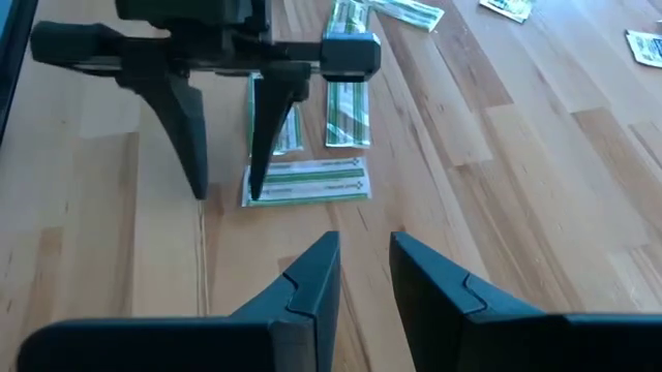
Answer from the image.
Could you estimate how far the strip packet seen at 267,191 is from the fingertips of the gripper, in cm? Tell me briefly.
Right now, the strip packet seen at 267,191 is 14.4 centimeters from the gripper tips.
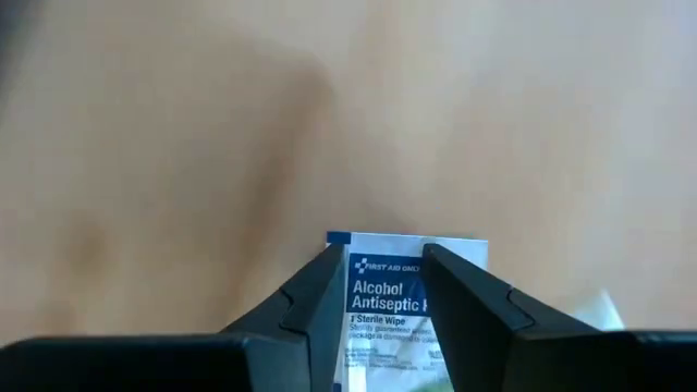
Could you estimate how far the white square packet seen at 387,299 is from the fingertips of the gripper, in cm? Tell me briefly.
Right now, the white square packet seen at 387,299 is 1.3 centimeters from the gripper tips.
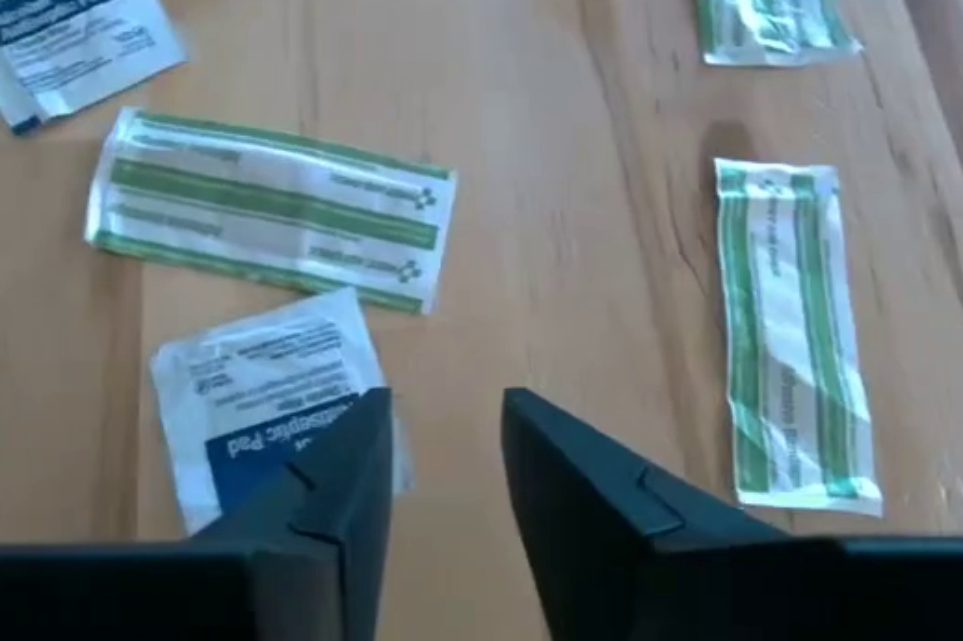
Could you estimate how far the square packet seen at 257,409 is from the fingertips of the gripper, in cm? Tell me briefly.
Right now, the square packet seen at 257,409 is 5.5 centimeters from the gripper tips.
